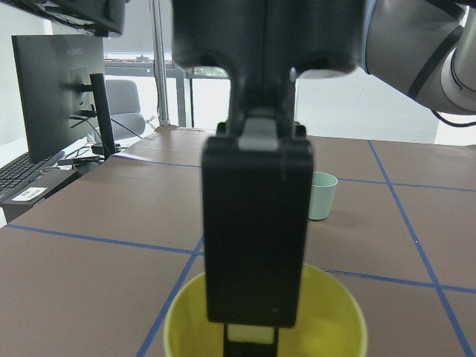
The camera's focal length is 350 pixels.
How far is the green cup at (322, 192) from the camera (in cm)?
76.1
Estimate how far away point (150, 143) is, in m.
1.182
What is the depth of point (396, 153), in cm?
112.4
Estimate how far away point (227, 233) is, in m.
0.114
